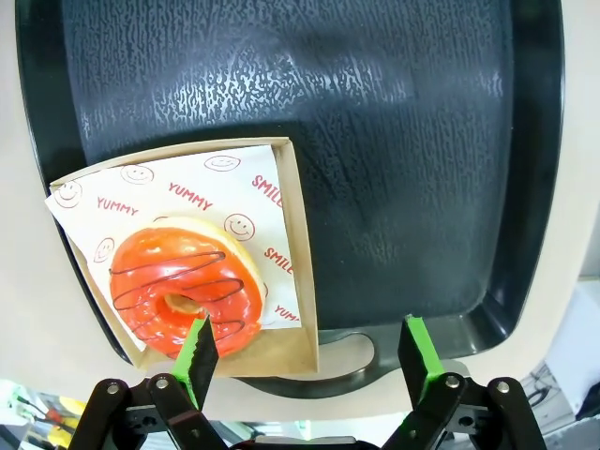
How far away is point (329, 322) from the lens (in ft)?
0.741

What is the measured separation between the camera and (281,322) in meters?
0.192

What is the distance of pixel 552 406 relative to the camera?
186.9 centimetres

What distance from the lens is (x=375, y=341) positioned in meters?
0.225

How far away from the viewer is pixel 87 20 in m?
0.135

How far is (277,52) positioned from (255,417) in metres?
0.301

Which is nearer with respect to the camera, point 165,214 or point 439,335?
point 165,214

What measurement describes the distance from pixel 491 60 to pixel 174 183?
17.6 centimetres

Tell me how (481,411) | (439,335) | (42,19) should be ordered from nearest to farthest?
(481,411)
(42,19)
(439,335)

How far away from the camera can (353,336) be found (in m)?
0.229

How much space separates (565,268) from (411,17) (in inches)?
8.60

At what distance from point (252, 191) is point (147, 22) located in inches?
4.24

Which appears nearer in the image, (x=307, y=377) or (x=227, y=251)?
(x=227, y=251)

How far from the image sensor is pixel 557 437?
2.062 meters

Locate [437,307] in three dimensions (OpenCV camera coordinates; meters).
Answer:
(0.095, 0.051, 0.221)

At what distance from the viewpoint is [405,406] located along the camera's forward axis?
0.923ft

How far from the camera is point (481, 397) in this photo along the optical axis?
0.085 m

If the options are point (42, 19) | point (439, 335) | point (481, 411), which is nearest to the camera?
point (481, 411)

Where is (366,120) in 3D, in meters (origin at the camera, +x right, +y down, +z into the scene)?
(0.033, -0.057, 0.165)

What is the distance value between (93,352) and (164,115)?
23.2cm

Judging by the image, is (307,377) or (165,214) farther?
(307,377)

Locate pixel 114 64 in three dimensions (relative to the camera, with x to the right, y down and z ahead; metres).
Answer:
(-0.100, -0.091, 0.149)

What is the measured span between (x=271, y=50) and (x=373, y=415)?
0.309 meters
